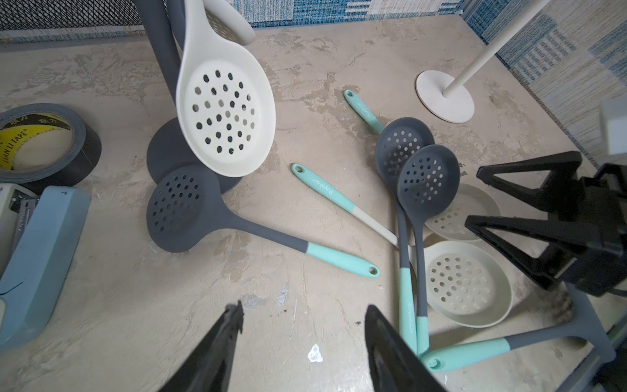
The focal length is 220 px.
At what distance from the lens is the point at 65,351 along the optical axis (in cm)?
21.3

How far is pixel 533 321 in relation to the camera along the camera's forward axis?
32.1cm

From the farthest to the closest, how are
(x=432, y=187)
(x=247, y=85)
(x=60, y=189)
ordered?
(x=432, y=187), (x=60, y=189), (x=247, y=85)

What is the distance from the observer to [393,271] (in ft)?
1.01

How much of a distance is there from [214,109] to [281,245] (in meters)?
0.18

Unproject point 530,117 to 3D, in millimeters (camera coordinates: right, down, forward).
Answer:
(540, -161, 520)

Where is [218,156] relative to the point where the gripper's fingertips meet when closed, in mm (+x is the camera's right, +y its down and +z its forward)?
(-71, -77, 90)

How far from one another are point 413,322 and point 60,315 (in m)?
0.39

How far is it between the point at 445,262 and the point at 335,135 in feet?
0.82

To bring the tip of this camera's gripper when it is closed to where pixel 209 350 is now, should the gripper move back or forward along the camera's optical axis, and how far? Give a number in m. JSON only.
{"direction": "back", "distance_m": 0.028}

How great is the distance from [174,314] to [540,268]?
365mm

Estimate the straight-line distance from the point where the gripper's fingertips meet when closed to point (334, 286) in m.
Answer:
0.20

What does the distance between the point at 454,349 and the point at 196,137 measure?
35.2 cm

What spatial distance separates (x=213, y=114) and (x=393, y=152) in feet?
0.91

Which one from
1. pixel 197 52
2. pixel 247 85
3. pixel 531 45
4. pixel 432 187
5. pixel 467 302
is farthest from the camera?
pixel 531 45

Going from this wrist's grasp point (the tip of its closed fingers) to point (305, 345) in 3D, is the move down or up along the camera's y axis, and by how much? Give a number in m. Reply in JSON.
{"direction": "down", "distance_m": 0.117}

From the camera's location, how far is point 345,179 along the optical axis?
1.155ft

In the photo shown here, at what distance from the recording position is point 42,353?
208mm

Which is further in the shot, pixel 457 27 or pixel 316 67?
pixel 457 27

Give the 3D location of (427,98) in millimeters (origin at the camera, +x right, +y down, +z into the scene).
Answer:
(264, -184, 467)

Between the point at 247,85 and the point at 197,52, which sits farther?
the point at 247,85

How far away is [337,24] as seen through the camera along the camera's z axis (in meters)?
0.51

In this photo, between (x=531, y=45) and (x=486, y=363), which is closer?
(x=486, y=363)

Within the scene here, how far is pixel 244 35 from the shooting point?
0.716ft

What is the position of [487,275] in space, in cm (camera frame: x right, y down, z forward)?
(24.5, 10.6, 29.1)

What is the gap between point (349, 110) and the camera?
413 millimetres

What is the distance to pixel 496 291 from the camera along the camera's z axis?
0.913 feet
